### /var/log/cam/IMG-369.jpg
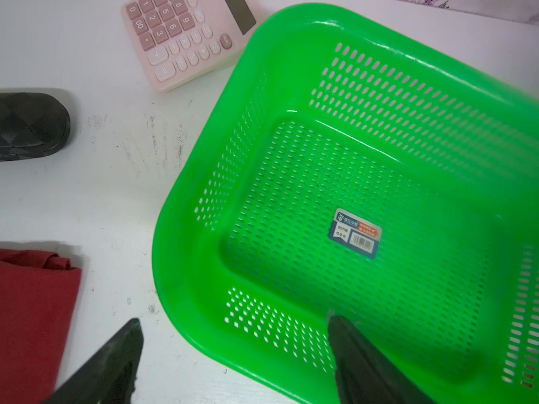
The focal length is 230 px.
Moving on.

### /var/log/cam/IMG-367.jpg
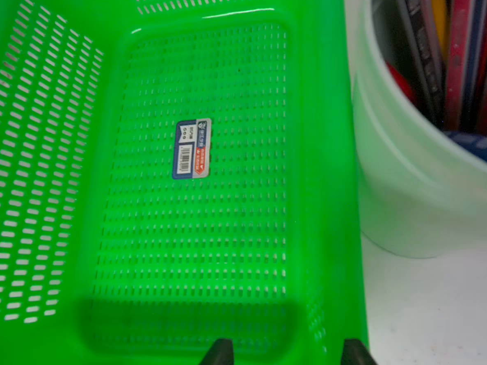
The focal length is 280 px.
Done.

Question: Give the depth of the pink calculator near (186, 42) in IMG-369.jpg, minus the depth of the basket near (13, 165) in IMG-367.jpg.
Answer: 2.3 inches

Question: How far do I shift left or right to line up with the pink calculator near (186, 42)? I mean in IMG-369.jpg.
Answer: Left by 2.4 inches

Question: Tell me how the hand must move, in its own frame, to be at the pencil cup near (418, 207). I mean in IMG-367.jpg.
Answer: Right by 2.1 inches; up by 1.4 inches; forward by 1.3 inches

